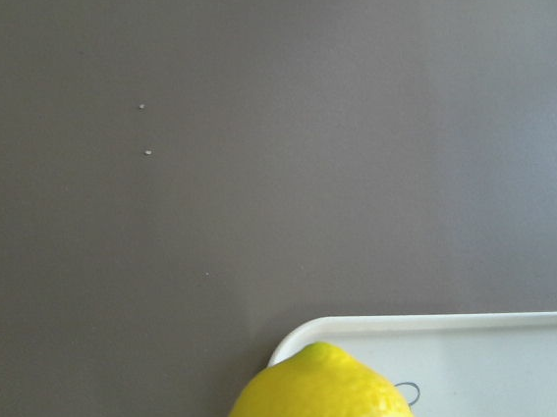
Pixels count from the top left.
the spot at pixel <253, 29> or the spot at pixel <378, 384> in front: The spot at pixel <378, 384>
